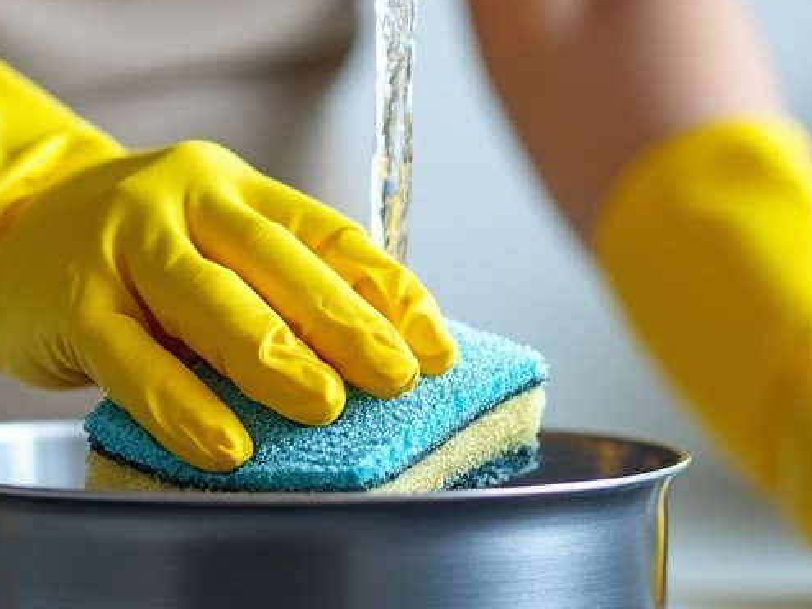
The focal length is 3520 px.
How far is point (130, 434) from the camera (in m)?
0.826
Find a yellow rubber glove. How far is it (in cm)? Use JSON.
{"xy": [50, 237], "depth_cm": 92.4}
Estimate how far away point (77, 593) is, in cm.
75.2
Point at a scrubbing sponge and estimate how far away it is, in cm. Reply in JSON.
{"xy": [364, 434], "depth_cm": 79.5}
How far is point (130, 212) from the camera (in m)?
0.896
